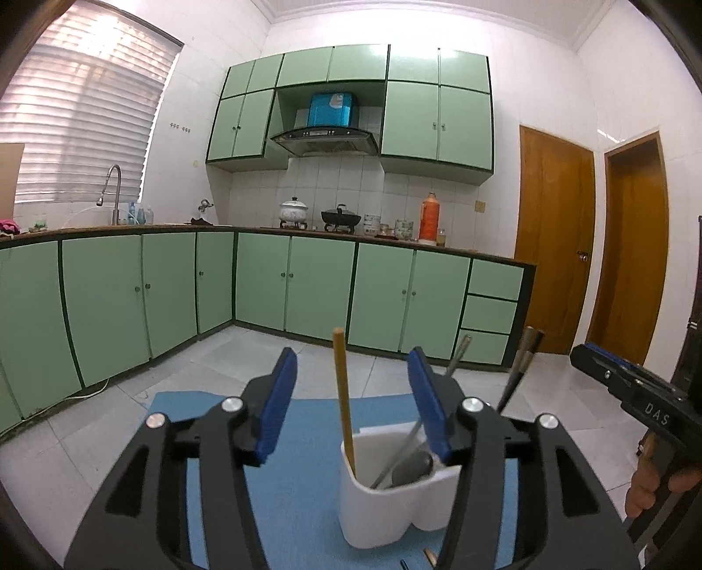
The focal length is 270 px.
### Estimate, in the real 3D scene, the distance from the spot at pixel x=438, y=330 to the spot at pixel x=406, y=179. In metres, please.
1.28

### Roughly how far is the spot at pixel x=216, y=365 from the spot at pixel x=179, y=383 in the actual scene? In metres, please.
0.29

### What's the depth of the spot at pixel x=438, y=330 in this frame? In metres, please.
1.72

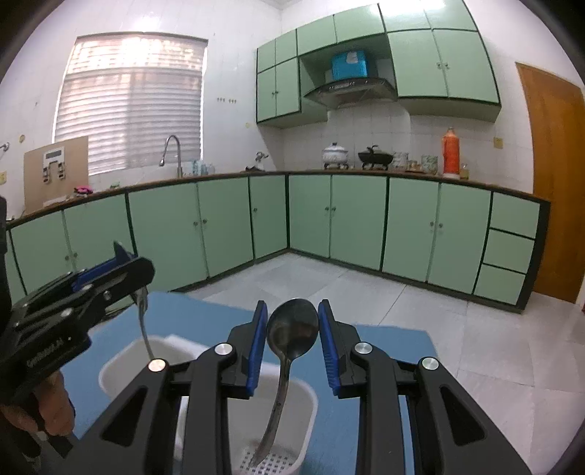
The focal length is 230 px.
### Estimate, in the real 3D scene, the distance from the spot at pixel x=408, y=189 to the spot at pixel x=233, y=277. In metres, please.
1.46

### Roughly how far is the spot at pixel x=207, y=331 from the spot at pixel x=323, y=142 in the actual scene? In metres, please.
2.39

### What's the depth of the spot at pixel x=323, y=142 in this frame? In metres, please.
2.28

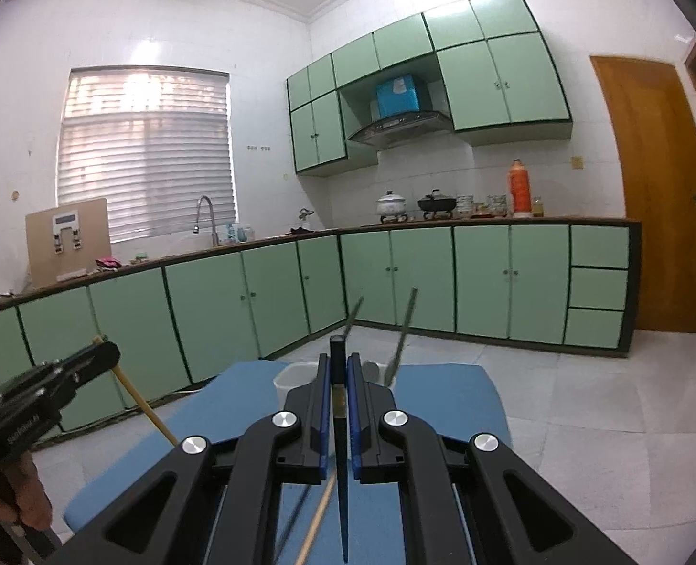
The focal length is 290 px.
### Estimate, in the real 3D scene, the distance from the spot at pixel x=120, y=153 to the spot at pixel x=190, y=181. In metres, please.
0.63

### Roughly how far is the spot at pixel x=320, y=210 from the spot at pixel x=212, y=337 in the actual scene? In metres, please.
1.82

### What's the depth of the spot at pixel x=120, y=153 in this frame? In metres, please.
1.44

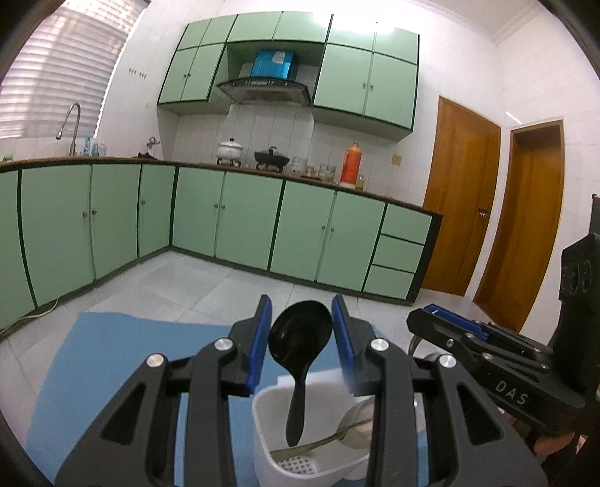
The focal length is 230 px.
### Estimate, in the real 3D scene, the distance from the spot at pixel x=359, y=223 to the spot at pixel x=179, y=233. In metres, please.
1.52

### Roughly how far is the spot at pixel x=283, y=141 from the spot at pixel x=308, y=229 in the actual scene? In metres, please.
0.99

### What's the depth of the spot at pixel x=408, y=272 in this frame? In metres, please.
1.66

